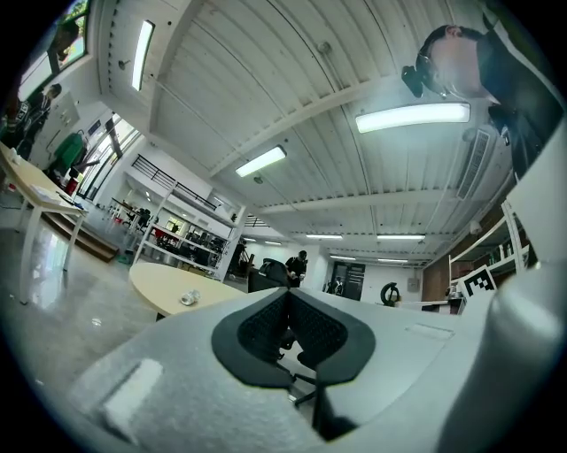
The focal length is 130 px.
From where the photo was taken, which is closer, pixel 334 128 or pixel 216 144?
pixel 334 128

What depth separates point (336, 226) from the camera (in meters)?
3.999

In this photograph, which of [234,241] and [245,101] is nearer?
[245,101]

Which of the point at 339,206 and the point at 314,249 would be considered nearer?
the point at 339,206

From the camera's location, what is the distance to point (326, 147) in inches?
70.30

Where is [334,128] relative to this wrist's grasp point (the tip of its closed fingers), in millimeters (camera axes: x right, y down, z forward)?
(634, -1274, 1378)

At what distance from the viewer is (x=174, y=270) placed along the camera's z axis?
0.932 meters

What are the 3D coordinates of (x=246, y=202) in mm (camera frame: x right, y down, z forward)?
(-1214, -605, 4055)

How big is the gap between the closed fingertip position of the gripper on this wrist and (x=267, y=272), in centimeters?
106.3

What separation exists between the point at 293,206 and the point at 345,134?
7.079ft

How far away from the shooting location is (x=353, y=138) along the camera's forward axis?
150.8cm

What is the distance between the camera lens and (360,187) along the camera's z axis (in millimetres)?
2280

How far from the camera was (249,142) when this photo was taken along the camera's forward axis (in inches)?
76.72

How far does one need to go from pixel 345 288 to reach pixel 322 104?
6.488 m

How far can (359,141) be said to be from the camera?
151.4 centimetres

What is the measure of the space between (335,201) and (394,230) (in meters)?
2.117

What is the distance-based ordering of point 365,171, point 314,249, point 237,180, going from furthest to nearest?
point 314,249 > point 237,180 > point 365,171

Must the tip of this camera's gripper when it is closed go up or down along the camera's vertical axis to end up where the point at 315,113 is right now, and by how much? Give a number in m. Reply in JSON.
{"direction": "up", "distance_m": 1.256}

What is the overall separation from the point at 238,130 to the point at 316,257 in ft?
16.010

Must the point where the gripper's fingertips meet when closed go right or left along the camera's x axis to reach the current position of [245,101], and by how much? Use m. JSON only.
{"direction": "left", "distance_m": 0.542}

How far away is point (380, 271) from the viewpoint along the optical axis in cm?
498.0

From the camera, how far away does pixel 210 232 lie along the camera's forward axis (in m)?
2.905

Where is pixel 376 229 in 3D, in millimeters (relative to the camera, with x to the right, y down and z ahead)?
(2635, 238, 3406)

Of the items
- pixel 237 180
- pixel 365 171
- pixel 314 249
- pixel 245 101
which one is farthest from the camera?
pixel 314 249

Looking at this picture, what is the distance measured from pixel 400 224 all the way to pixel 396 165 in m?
1.981

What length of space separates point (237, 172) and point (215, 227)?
19.230 ft

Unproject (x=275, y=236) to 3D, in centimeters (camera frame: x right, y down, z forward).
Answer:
(-41.0, 65.6, 565.9)
